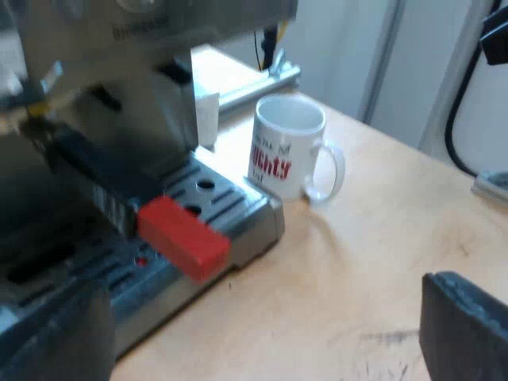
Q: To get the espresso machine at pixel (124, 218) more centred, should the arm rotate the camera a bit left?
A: Yes
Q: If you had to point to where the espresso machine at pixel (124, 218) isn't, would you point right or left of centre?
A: Right
